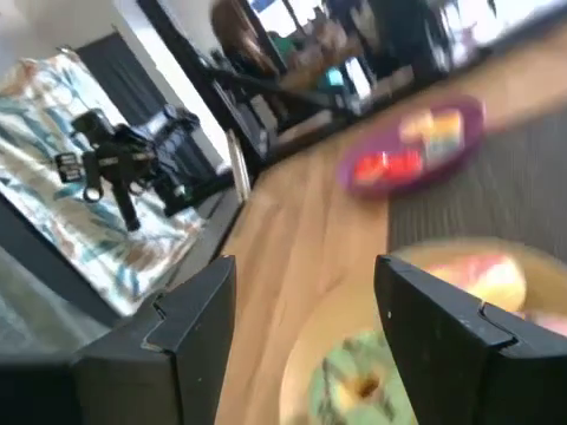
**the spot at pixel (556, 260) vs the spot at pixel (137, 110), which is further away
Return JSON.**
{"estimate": "spot at pixel (137, 110)"}

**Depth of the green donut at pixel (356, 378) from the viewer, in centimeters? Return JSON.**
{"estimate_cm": 23.9}

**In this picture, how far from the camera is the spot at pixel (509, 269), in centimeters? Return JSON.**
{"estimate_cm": 21.7}

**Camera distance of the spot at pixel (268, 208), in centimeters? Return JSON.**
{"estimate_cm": 61.7}

